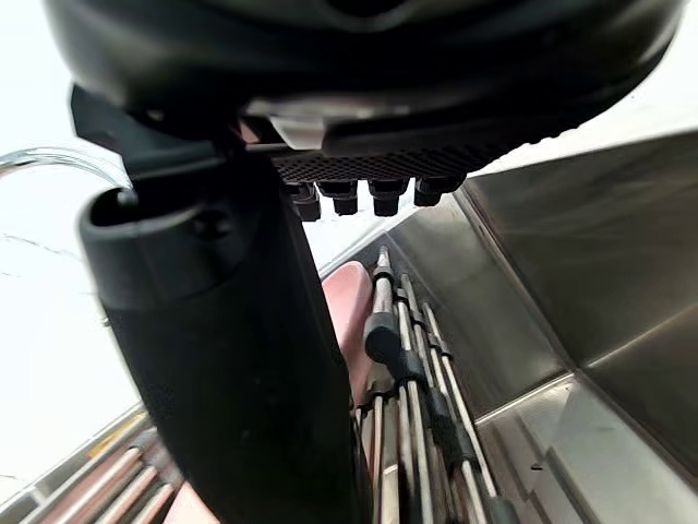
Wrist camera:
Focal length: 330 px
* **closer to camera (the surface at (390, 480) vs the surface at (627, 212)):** The surface at (390, 480).
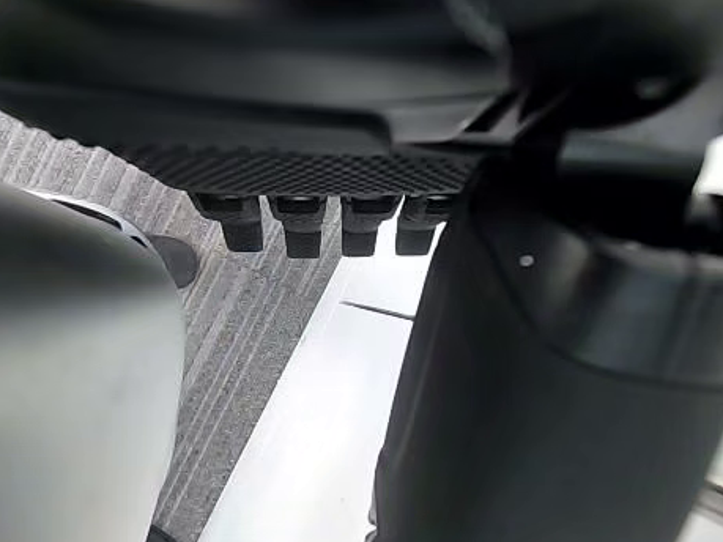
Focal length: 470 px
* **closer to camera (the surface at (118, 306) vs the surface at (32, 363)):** The surface at (32, 363).
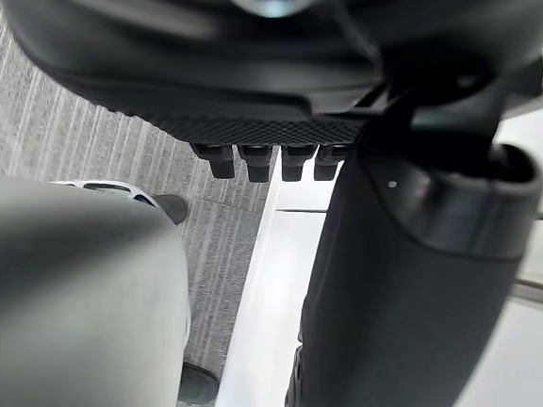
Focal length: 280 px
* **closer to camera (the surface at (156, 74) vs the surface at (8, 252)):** The surface at (156, 74).
